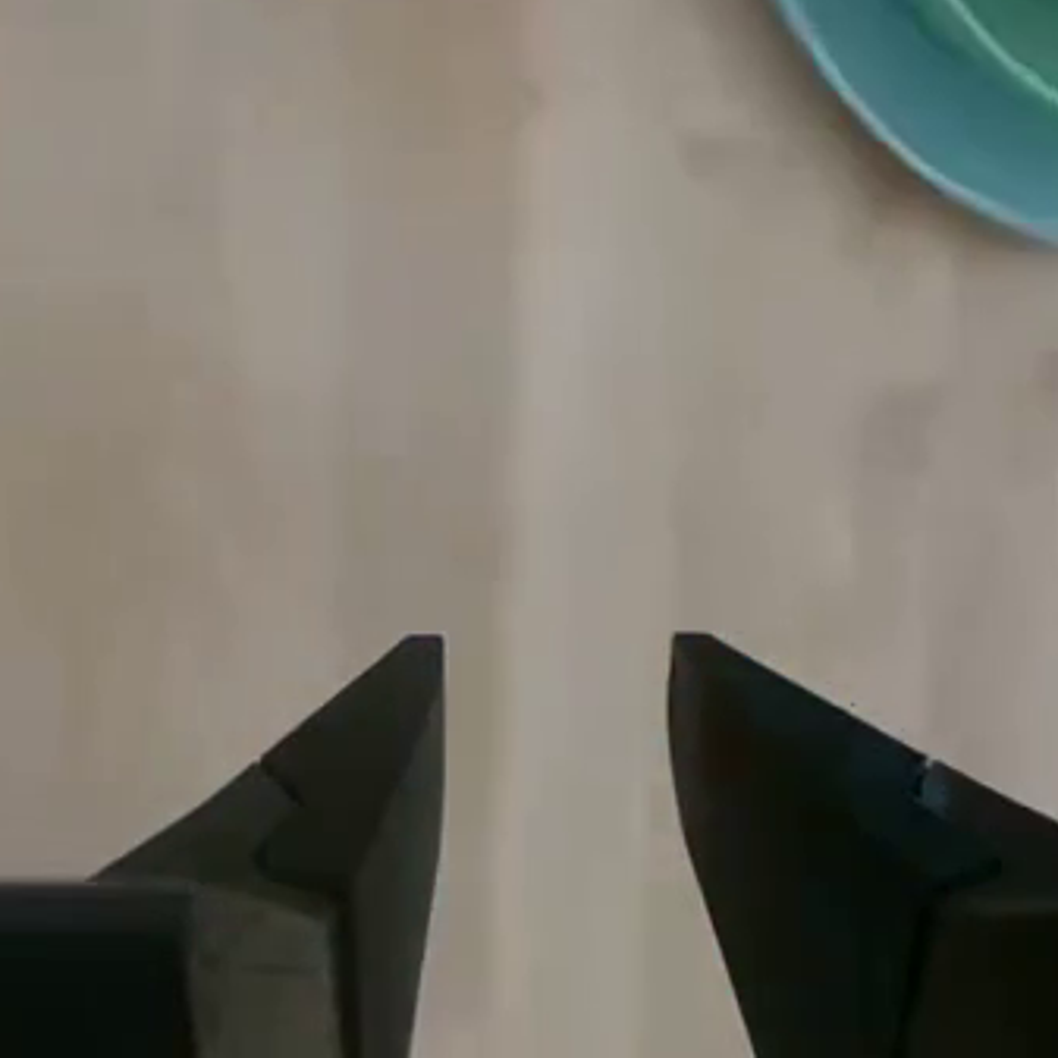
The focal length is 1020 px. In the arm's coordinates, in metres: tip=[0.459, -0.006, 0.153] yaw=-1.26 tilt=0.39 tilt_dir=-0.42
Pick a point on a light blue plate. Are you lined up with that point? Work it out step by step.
Light blue plate: pixel (1031, 167)
Spot straight below the gripper: (330, 532)
Error right in the image ≈ 0.194 m
Error up in the image ≈ 0.100 m
Image right, in the arm's axes = (cos(yaw), sin(yaw)) = (cos(-1.26), sin(-1.26)) = (0.306, -0.952)
Image up, in the arm's axes = (-sin(yaw), cos(yaw)) = (0.952, 0.306)
Move = error right * image right + error up * image up = 0.194 * (0.306, -0.952) + 0.100 * (0.952, 0.306) = (0.155, -0.154) m
New position = tip + move = (0.459, -0.006) + (0.155, -0.154) = (0.614, -0.160) m
Distance to move = sqrt(0.155^2 + (-0.154)^2) = 0.218 m
Lined up (within 0.02 m)? 0.218 >= 0.02, so no
